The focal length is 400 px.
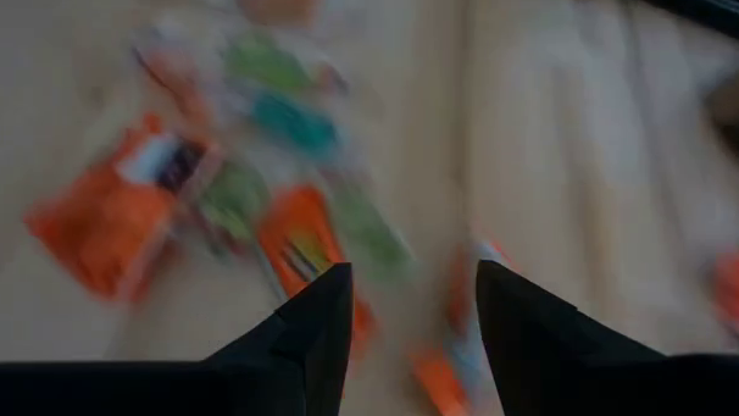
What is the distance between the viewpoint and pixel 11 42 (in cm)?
18.4

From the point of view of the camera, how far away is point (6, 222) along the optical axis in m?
0.151

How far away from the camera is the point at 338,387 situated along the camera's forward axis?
85 mm

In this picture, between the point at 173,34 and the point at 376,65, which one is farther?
the point at 376,65

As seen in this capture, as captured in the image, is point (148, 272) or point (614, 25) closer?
point (148, 272)

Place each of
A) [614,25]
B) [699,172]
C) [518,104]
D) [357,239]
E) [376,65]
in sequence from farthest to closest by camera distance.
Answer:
[614,25]
[699,172]
[518,104]
[376,65]
[357,239]

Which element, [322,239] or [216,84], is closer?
[322,239]

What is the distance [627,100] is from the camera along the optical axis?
0.303 m

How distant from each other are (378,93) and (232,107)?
84 mm

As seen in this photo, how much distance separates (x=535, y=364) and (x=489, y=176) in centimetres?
17.0

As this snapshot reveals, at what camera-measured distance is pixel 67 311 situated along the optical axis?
0.472 ft

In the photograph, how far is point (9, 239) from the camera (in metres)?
0.149

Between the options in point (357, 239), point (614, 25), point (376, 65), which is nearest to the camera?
point (357, 239)

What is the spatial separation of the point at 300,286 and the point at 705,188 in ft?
0.981

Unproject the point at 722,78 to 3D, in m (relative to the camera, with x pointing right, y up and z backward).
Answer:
(0.287, 0.105, -0.321)

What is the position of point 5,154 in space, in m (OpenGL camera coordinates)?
(-0.150, 0.022, -0.162)

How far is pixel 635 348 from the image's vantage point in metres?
0.060

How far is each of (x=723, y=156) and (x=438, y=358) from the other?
0.308m

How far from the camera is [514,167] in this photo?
0.781 ft

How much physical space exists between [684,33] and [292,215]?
430 mm

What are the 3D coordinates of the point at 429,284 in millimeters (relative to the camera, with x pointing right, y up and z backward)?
(29, -37, -189)

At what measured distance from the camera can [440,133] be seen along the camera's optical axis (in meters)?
0.234

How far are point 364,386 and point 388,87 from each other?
0.166 m
